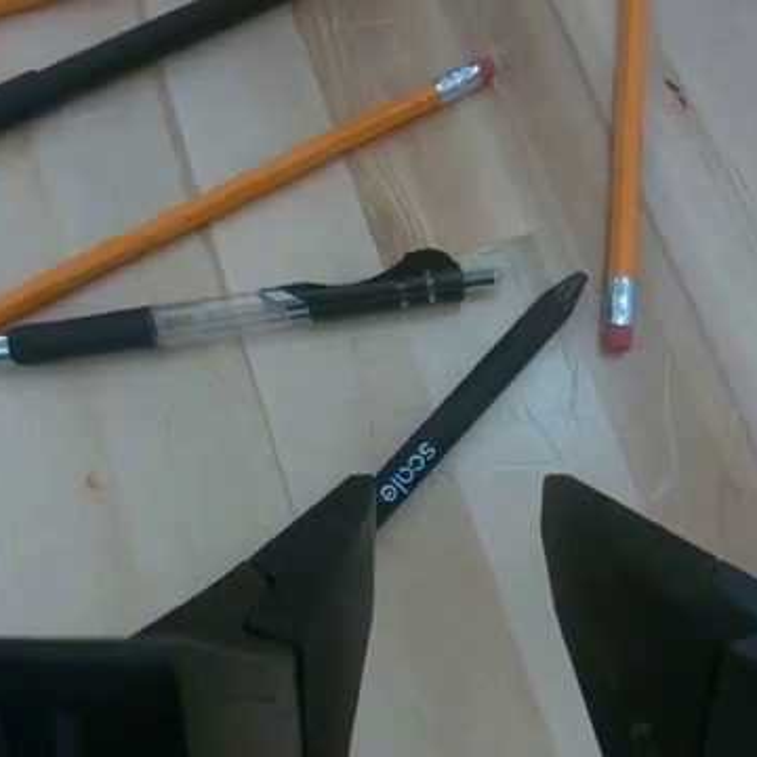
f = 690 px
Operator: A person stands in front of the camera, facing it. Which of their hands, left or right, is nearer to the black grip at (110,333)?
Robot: Right.
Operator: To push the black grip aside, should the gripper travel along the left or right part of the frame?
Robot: Left.
